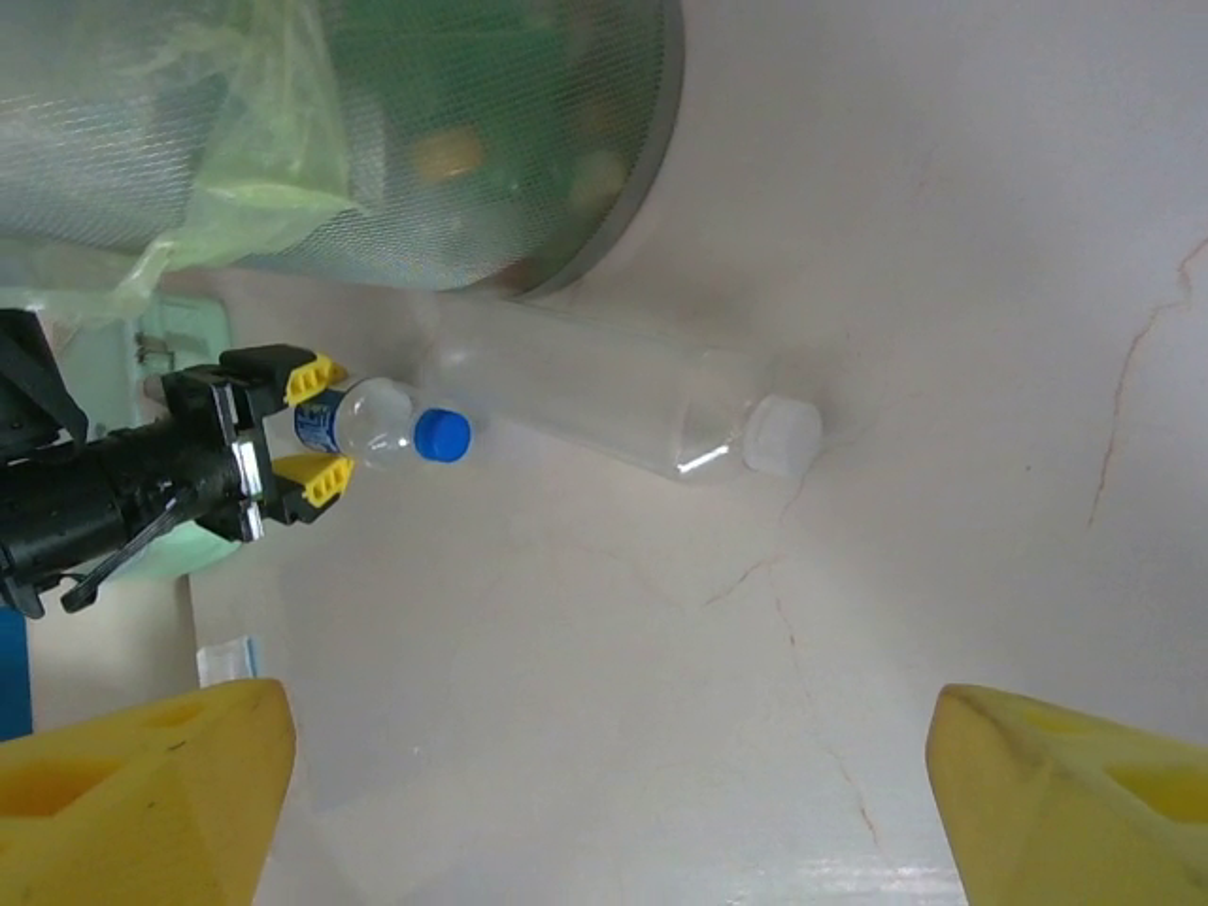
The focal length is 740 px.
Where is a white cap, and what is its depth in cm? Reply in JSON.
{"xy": [782, 438], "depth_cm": 27.9}
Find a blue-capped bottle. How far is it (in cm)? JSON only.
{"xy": [380, 423], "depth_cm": 42.5}
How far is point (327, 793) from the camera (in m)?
0.576
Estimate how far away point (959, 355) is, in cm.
27.3
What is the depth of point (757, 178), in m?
0.329
